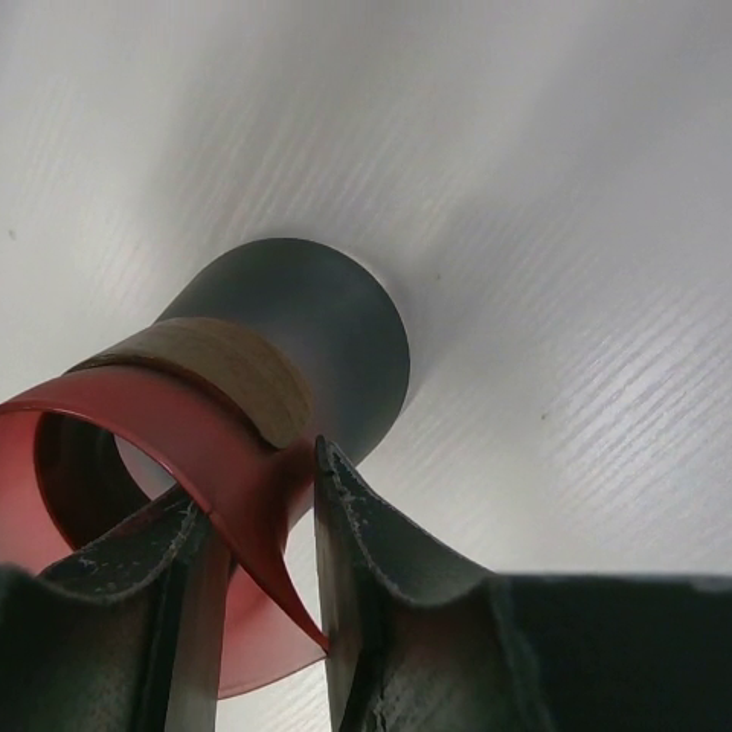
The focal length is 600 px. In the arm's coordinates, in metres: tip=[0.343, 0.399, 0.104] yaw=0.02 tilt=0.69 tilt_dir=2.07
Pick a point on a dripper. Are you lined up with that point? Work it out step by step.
Dripper: pixel (247, 397)
Going straight down, the gripper lands at: (359, 369)
Error right in the picture ≈ 0.001 m
Error up in the picture ≈ 0.020 m (measured in the arm's xy plane; from this camera angle, the point appears below the landing spot)
Picture right, in the arm's axes = (cos(yaw), sin(yaw)) = (cos(0.02), sin(0.02)) = (1.000, 0.020)
Picture up, in the arm's axes = (-sin(yaw), cos(yaw)) = (-0.020, 1.000)
Move = error right · picture right + error up · picture up = 0.001 · (1.000, 0.020) + 0.020 · (-0.020, 1.000) = (0.001, 0.020) m
Target = tip + move = (0.343, 0.399) + (0.001, 0.020) = (0.344, 0.419) m
Length of the move = √(0.001² + 0.020²) = 0.02002 m
Lined up (within 0.02 m)? 0.02002 ≥ 0.02, so no
